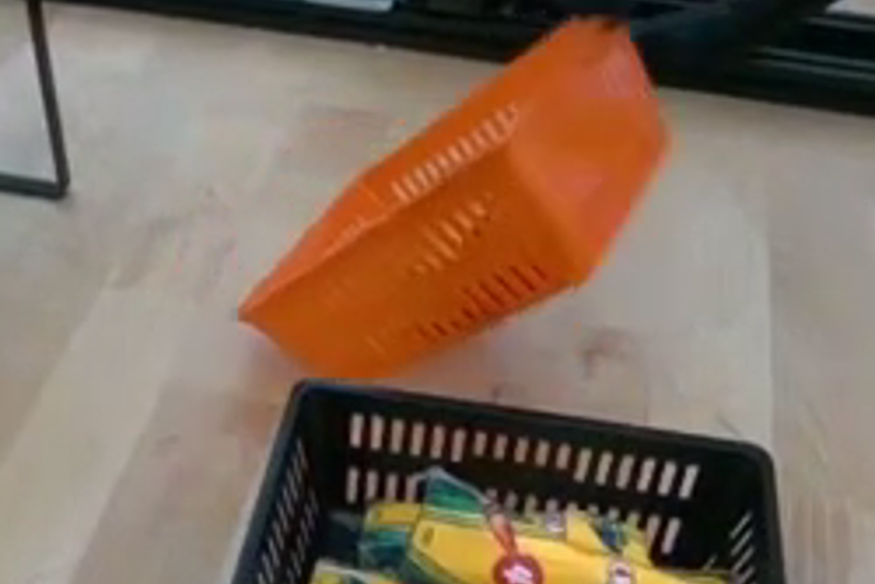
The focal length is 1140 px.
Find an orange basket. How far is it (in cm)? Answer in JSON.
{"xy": [477, 222], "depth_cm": 36.0}
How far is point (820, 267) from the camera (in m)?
0.507
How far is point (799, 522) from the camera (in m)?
0.409
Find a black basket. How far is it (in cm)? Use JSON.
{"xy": [687, 484], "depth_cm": 37.1}
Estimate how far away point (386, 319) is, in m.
0.405
